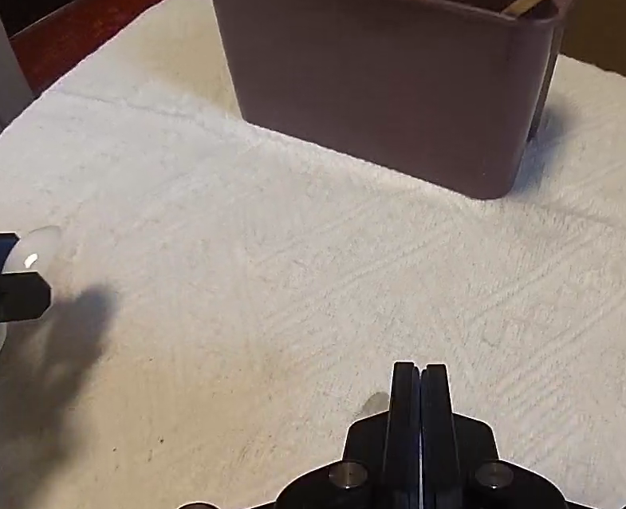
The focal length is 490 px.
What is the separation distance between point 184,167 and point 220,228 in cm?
5.9

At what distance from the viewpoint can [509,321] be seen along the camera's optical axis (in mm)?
200

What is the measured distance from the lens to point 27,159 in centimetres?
32.6

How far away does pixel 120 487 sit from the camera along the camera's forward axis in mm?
179

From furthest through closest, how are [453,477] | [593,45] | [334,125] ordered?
1. [593,45]
2. [334,125]
3. [453,477]

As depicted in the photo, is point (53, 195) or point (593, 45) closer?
point (53, 195)

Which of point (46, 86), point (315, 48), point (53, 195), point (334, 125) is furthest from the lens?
point (46, 86)

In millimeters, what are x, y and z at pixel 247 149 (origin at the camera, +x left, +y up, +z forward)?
(40, 62, 289)

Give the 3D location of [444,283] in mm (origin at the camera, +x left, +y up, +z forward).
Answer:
(-59, -13, 216)

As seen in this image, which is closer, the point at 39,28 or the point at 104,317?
the point at 104,317

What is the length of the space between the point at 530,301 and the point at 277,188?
0.143m

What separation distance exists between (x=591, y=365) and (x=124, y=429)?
0.664ft

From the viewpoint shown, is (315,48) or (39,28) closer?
(315,48)

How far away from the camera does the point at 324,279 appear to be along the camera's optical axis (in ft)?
0.744

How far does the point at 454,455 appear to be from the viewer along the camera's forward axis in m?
0.083

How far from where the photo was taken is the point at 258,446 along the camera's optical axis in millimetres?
184

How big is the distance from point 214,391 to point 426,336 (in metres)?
0.093

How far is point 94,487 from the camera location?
17.9 cm

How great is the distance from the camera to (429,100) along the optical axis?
21.3 cm

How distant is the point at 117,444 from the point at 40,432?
0.045 m

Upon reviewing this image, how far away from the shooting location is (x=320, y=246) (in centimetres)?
23.9

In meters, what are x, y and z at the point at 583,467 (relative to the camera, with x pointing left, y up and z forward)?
(-0.100, -0.084, 0.156)

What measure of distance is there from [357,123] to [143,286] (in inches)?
5.45
